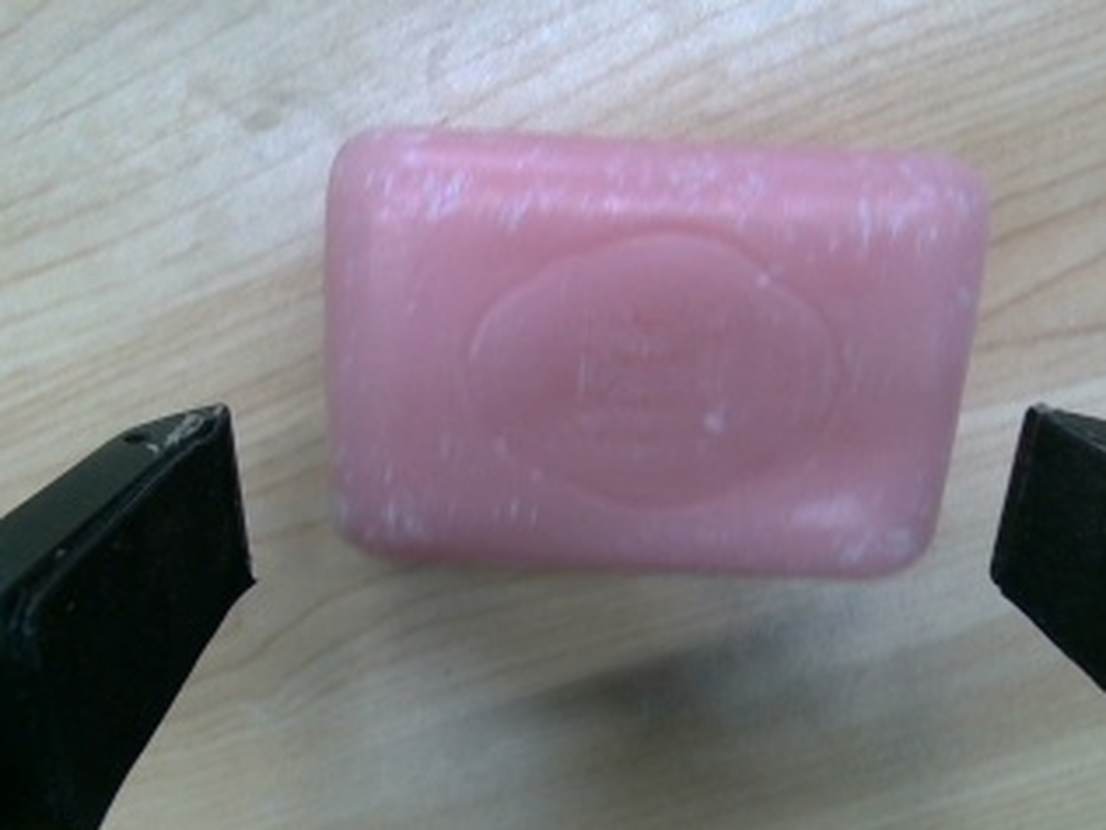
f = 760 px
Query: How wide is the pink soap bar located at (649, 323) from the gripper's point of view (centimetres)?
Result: about 4.8 cm
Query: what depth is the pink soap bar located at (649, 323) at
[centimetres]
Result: about 8.4 cm
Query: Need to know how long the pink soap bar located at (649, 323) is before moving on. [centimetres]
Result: about 7.3 cm
